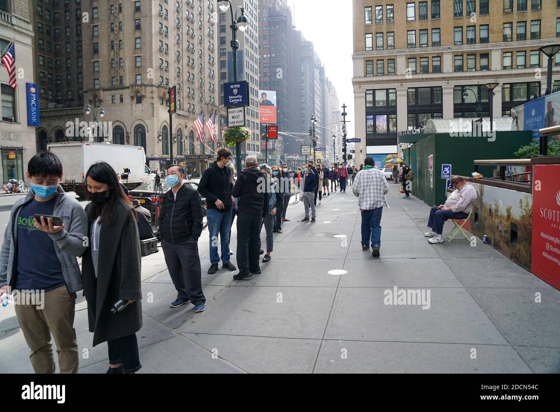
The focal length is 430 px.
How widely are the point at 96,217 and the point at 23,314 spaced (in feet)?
2.87

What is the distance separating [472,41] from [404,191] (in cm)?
4138

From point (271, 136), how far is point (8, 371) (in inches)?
1067

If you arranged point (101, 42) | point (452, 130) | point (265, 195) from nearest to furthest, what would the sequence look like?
1. point (265, 195)
2. point (452, 130)
3. point (101, 42)

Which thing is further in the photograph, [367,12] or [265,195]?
[367,12]

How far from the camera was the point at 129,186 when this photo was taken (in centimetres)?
2983

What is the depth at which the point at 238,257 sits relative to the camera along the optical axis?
7277 millimetres

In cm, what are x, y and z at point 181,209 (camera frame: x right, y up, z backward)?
(-131, -4, -574)

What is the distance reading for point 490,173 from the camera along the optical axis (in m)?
15.9

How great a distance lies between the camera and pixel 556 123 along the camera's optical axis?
48.3ft

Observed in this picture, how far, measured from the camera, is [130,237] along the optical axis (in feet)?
11.1

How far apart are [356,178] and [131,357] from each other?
21.5 feet

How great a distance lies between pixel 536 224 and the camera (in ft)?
21.0

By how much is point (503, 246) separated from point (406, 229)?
3737 millimetres

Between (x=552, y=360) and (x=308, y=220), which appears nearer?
(x=552, y=360)

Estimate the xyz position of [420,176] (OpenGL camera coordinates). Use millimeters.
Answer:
(6546, 1393, -20062)

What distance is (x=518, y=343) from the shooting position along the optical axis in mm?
4211

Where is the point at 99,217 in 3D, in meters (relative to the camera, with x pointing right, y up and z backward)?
(-1.42, -0.09, -3.40)

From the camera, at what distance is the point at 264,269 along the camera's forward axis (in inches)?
309

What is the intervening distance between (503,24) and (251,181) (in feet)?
192

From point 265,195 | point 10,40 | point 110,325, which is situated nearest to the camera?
point 110,325

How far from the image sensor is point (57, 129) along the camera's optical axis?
72938 mm

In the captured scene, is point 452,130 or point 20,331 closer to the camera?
point 20,331
